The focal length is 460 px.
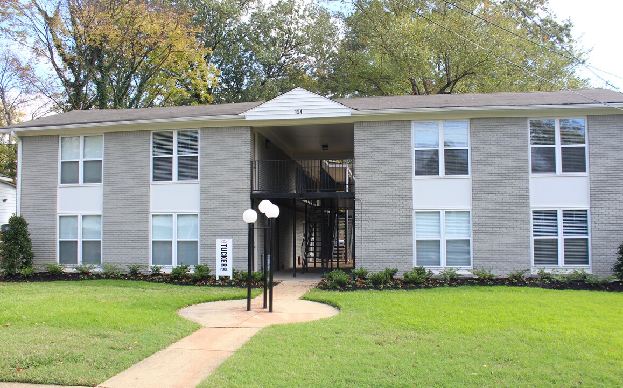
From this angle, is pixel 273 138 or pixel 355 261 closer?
pixel 355 261

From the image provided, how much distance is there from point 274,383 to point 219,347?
1738 millimetres

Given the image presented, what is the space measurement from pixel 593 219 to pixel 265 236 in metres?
8.96

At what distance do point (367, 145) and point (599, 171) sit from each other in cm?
623

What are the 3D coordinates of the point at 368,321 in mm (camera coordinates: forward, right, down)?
(7668, 941, 2119)

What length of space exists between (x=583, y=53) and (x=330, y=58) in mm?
15191

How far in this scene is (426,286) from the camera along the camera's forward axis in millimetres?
11438

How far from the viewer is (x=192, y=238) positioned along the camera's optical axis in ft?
45.5

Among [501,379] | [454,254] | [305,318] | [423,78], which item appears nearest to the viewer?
[501,379]

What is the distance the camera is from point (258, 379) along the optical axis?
5.19 m

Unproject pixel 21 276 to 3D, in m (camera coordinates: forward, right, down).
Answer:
(13.66, -8.59, 2.45)

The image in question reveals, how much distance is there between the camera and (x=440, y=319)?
7559 mm

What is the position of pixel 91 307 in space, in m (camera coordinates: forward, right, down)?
(8.71, -4.15, 2.14)

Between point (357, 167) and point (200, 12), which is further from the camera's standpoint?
point (200, 12)

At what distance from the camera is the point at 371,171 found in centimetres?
1311

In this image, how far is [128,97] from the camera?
30.4 meters

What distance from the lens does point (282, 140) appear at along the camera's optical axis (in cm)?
1738

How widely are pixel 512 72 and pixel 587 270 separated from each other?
1478 centimetres

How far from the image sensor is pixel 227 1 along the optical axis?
3078 cm

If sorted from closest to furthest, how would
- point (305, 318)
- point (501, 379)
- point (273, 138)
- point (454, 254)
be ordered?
point (501, 379), point (305, 318), point (454, 254), point (273, 138)

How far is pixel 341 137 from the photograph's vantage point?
16812 millimetres

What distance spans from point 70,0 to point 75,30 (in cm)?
157

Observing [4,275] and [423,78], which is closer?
[4,275]
